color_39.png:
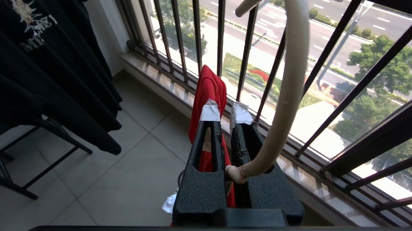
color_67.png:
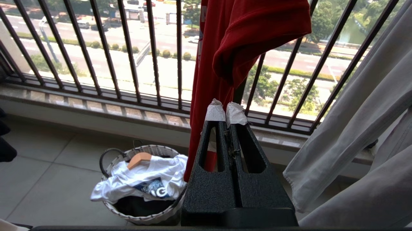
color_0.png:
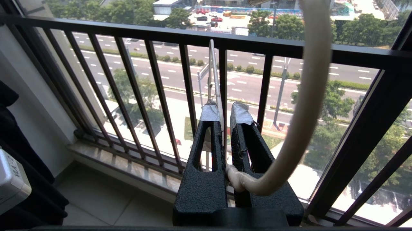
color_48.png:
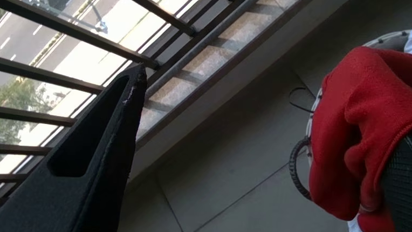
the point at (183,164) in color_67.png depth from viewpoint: 0.9 m
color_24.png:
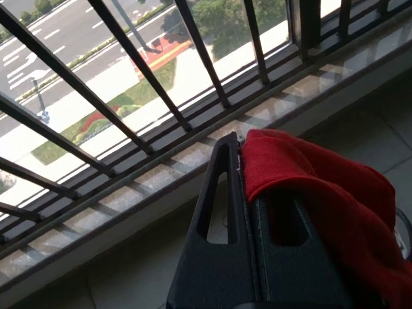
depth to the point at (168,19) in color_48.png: 0.8 m
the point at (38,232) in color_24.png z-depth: 1.0 m
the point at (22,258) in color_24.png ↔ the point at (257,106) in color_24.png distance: 0.9 m
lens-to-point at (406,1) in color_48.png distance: 1.0 m
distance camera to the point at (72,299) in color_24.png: 1.2 m
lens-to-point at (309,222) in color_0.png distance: 0.9 m
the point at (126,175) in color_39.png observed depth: 1.4 m
